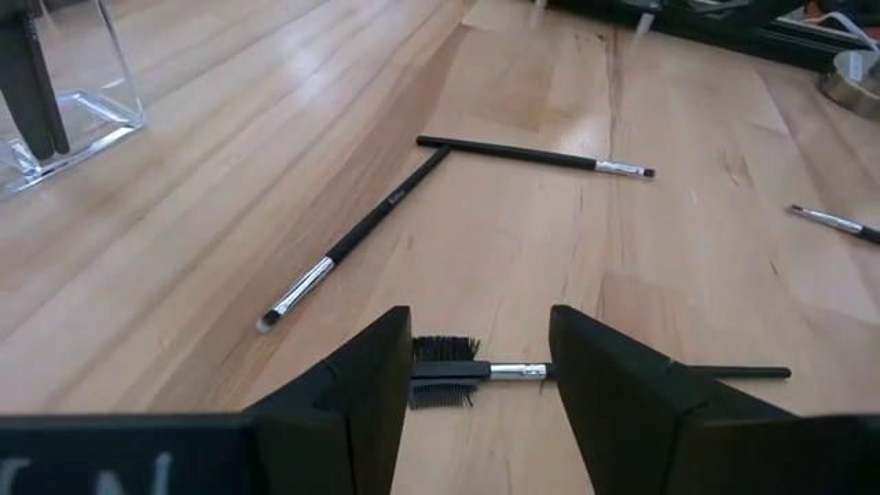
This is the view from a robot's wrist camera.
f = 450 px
After going 20 mm forward, am I still short of the brush at 497,370? Return JSON.
Answer:
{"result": true}
lateral offset of the brush at 497,370 from the gripper fingers in millimeters? Return JSON. Positive means left.
Answer:
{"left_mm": -9}
